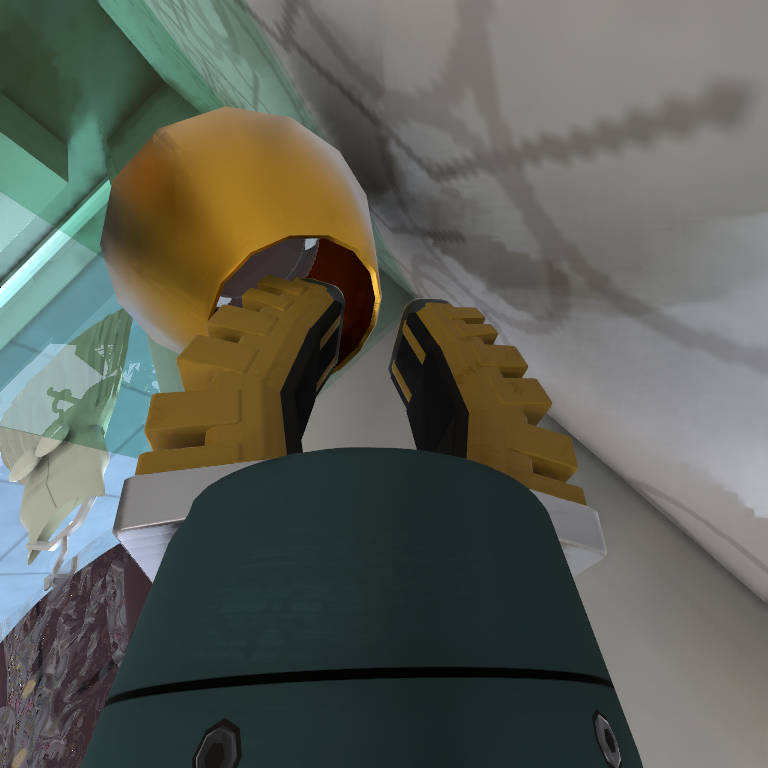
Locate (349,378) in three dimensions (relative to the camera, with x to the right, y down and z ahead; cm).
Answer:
(-2.5, -0.4, 26.2)

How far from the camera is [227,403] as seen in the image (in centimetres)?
6.9

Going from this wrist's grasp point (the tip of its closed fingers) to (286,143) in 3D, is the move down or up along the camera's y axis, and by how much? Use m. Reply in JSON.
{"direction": "up", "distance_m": 0.060}

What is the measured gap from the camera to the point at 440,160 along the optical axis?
9.3cm

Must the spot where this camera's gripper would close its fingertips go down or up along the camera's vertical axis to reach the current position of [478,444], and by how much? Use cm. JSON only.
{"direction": "down", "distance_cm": 2.5}

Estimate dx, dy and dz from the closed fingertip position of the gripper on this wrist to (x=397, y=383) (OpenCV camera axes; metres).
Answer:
(0.010, 0.012, 0.007)

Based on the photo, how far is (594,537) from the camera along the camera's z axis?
61 millimetres

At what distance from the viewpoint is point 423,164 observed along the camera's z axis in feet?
0.334

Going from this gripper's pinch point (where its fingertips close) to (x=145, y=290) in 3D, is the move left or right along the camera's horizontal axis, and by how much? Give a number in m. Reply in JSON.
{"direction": "left", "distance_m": 0.066}

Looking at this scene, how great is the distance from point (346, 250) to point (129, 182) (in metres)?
0.086

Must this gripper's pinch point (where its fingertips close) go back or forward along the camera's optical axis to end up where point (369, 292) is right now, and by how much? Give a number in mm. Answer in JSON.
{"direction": "forward", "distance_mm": 23}

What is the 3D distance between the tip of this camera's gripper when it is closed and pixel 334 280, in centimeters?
7.2

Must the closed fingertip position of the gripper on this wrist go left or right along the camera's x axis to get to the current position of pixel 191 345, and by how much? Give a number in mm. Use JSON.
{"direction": "left", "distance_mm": 37}

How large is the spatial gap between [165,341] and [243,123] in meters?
0.074

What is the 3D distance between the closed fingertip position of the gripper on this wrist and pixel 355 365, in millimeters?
148

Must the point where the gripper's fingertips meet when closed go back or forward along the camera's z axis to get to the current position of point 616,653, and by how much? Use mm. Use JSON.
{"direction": "forward", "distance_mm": 27}

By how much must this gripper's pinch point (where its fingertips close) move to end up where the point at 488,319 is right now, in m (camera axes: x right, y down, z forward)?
(0.051, -0.017, 0.040)

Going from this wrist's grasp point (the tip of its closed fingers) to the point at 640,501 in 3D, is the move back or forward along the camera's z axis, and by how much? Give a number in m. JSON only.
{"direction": "forward", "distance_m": 0.043}

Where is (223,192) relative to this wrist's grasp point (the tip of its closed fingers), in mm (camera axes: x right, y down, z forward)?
(-38, -39, -23)

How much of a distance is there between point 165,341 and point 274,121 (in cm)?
8.0
